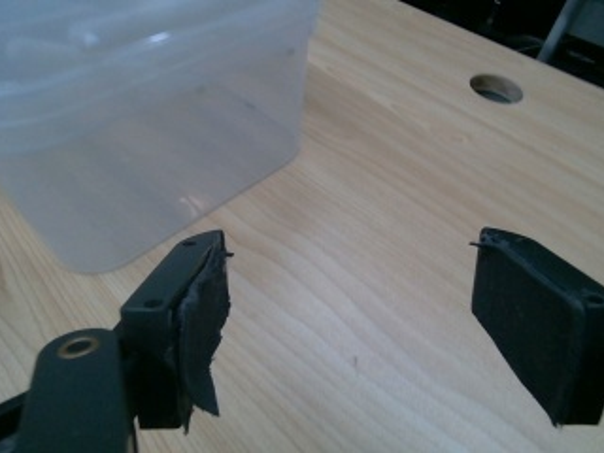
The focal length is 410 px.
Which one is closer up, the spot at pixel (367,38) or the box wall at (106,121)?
box wall at (106,121)
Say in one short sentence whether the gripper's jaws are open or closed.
The gripper's jaws are open.
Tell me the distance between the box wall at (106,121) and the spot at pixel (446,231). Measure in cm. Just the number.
19.8
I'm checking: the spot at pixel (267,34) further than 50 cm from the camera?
no
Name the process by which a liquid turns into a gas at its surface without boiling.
Evaporation
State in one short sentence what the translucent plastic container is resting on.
The container is resting on a light wood-grain table.
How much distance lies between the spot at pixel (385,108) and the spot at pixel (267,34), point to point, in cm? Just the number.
15.9
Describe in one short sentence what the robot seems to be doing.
The gripper is hovering over a table with nothing held between its fingers, so no clear task is under way.
